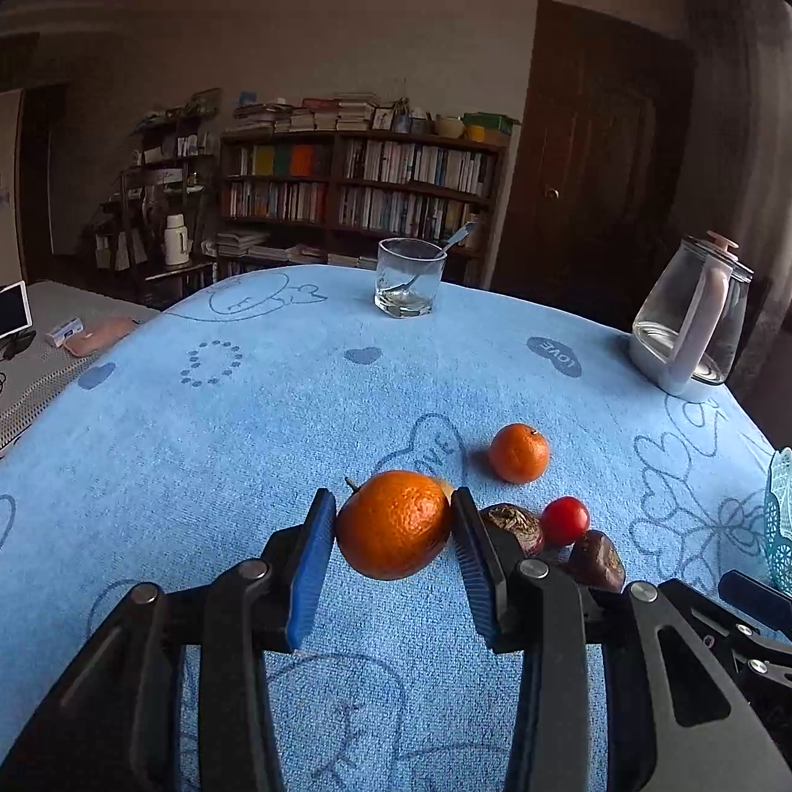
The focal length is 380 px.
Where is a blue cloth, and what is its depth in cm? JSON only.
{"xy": [195, 441], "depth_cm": 21.3}
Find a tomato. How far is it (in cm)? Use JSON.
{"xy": [564, 521], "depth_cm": 18.5}
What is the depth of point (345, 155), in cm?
160.3
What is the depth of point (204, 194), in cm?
185.5
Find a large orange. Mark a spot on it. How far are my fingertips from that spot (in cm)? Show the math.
Where the fingertips would meet: at (391, 499), depth ≈ 13.1 cm
Large orange: at (395, 523), depth ≈ 10.5 cm
Ahead = object depth - fingertip depth = 10.5 - 13.1 = -2.6 cm
Right of the fingertips ≈ 0.1 cm
Down from the fingertips ≈ 0.1 cm
Straight-line distance = √(ahead² + right² + down²) = √((-2.6)² + 0.1² + 0.1²) = 2.6 cm
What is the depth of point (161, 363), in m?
0.266
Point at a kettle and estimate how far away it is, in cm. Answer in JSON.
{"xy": [175, 237], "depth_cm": 145.8}
